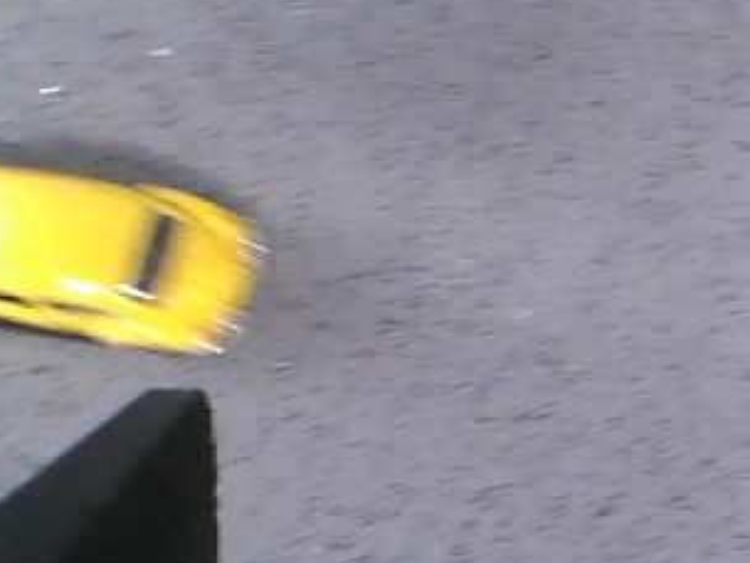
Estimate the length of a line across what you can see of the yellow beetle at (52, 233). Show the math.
Real size ≈ 4.3 cm
Endpoints: (37, 328), (63, 174)
Apparent size = √((63 - 37)² + (328 - 174)²) = 156 px
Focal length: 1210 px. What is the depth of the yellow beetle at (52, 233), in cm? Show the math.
Depth = focal length × real size / apparent size = 1210 × 4.3 / 156 = 33.4 cm
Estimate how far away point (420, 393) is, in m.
0.359
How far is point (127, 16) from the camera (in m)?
0.390
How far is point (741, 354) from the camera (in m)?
0.368
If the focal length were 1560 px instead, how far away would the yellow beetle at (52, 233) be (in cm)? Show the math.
Depth = focal length × real size / apparent size = 1560 × 4.3 / 156 = 43.0 cm
